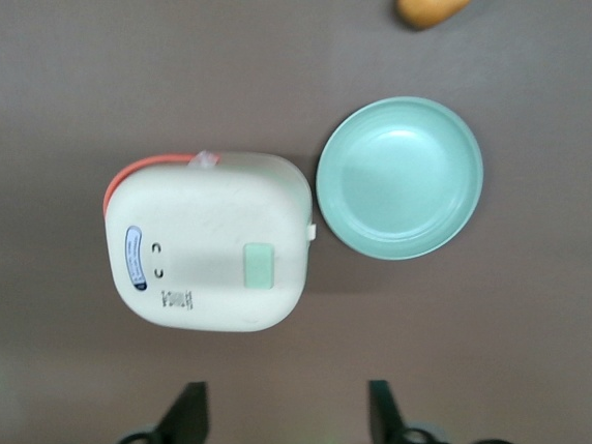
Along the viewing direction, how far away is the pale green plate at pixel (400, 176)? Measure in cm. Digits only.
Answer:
50
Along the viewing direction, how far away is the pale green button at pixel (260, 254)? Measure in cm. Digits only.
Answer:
36
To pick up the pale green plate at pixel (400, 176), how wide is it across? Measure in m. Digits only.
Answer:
0.20
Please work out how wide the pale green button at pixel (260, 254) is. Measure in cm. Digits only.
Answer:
3
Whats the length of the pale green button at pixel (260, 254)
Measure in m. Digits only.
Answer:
0.04
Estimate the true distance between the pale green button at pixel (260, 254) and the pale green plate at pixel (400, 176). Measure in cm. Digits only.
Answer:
23
